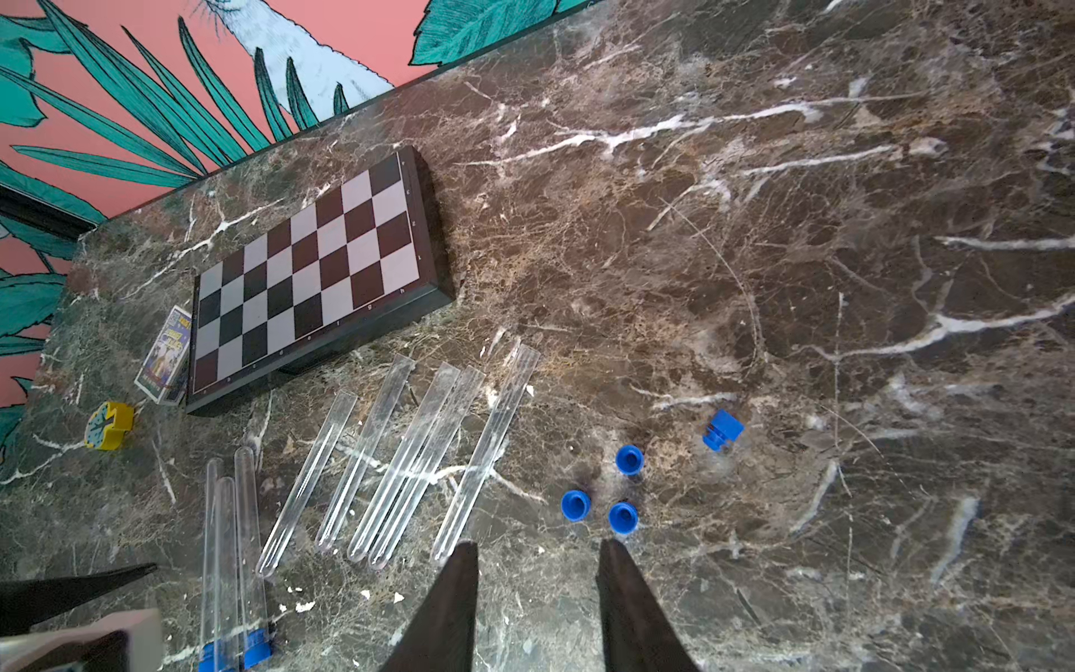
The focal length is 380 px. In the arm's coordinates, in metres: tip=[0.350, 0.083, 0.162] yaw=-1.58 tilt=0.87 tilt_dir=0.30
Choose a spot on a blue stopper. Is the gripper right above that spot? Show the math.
Blue stopper: at (576, 500)
Where the gripper would land: (618, 521)
Error right in the picture ≈ -0.022 m
Error up in the picture ≈ 0.011 m
Picture right, in the arm's axes = (cos(yaw), sin(yaw)) = (cos(-1.58), sin(-1.58)) = (-0.009, -1.000)
Picture up, in the arm's axes = (-sin(yaw), cos(yaw)) = (1.000, -0.009)
Move = error right * picture right + error up * picture up = -0.022 * (-0.009, -1.000) + 0.011 * (1.000, -0.009) = (0.011, 0.022) m
Goal = tip + move = (0.350, 0.083) + (0.011, 0.022) = (0.361, 0.105) m
Length of the move = sqrt(0.011^2 + 0.022^2) = 0.025 m
Lined up (within 0.02 m)? 0.025 >= 0.02, so no
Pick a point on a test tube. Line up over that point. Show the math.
Test tube: at (341, 409)
Where the gripper would land: (618, 521)
Error right in the picture ≈ -0.229 m
Error up in the picture ≈ 0.076 m
Picture right, in the arm's axes = (cos(yaw), sin(yaw)) = (cos(-1.58), sin(-1.58)) = (-0.009, -1.000)
Picture up, in the arm's axes = (-sin(yaw), cos(yaw)) = (1.000, -0.009)
Move = error right * picture right + error up * picture up = -0.229 * (-0.009, -1.000) + 0.076 * (1.000, -0.009) = (0.078, 0.228) m
Goal = tip + move = (0.350, 0.083) + (0.078, 0.228) = (0.428, 0.311) m
Length of the move = sqrt(0.078^2 + 0.228^2) = 0.241 m
Lined up to begin with (within 0.02 m)? 0.241 >= 0.02, so no
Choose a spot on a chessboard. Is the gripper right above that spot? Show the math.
Chessboard: at (345, 274)
Where the gripper would land: (618, 521)
Error right in the picture ≈ -0.214 m
Error up in the picture ≈ 0.178 m
Picture right, in the arm's axes = (cos(yaw), sin(yaw)) = (cos(-1.58), sin(-1.58)) = (-0.009, -1.000)
Picture up, in the arm's axes = (-sin(yaw), cos(yaw)) = (1.000, -0.009)
Move = error right * picture right + error up * picture up = -0.214 * (-0.009, -1.000) + 0.178 * (1.000, -0.009) = (0.180, 0.212) m
Goal = tip + move = (0.350, 0.083) + (0.180, 0.212) = (0.530, 0.295) m
Length of the move = sqrt(0.180^2 + 0.212^2) = 0.278 m
Lined up (within 0.02 m)? 0.278 >= 0.02, so no
